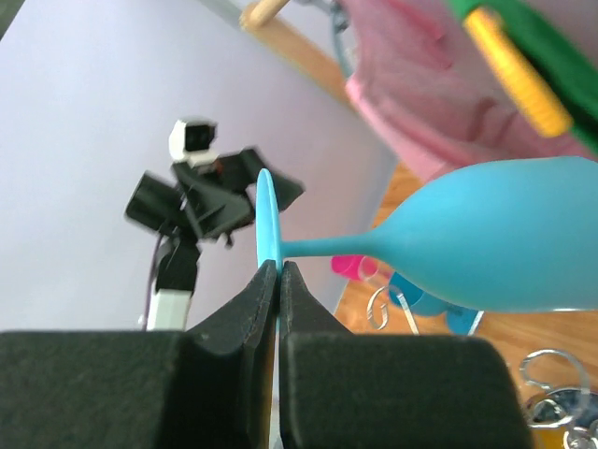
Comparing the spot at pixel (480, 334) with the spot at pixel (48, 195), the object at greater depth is the spot at pixel (48, 195).
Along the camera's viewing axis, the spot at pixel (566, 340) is 0.54 m out.
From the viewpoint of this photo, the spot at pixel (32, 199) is 0.74 m away.
